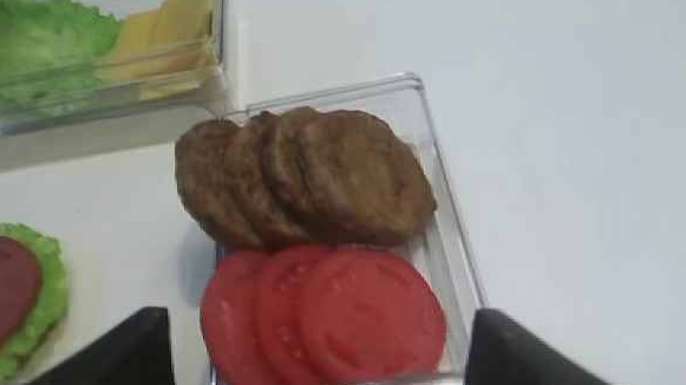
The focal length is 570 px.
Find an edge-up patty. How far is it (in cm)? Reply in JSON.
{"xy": [364, 178], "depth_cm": 32.8}
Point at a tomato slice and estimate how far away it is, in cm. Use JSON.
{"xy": [372, 324], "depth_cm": 30.0}
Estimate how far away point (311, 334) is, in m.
0.285
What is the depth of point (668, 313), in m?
0.305
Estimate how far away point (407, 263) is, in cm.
32.6
